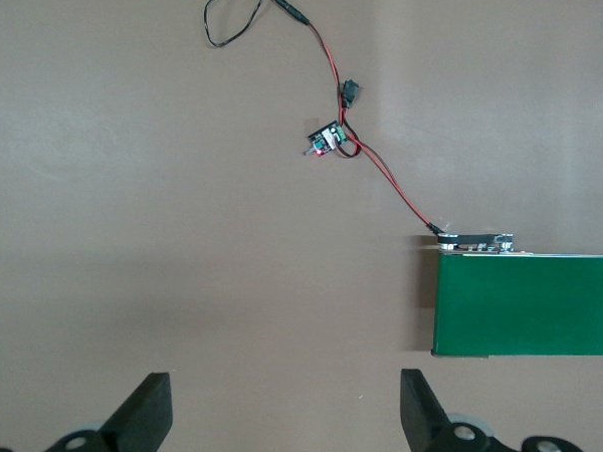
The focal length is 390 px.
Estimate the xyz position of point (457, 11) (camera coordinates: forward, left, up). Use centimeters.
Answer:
(57.6, -23.4, 32.1)

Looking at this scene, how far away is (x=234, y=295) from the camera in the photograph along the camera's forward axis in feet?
2.011

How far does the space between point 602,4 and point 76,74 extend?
2.596 ft

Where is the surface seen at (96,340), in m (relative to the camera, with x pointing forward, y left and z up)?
(0.616, 0.322, -0.180)

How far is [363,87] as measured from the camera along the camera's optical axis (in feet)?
1.921

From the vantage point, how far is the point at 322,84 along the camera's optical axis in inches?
23.01

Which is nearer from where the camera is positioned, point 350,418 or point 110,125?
point 110,125

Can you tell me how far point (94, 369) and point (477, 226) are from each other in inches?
25.57

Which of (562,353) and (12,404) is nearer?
(562,353)

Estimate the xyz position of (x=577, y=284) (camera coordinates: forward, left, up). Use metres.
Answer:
(0.547, -0.401, -0.085)

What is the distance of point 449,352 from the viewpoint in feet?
1.817

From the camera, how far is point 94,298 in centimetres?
61.0

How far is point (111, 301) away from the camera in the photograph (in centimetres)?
61.1

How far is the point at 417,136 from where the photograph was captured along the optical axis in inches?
23.36

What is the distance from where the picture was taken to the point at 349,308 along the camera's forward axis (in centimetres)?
61.8

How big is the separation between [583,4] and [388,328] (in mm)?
578

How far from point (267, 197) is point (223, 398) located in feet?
1.093

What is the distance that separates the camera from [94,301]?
2.003 ft

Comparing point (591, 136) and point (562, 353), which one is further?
point (591, 136)

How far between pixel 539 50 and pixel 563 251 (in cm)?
31.7

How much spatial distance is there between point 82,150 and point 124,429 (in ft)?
1.886
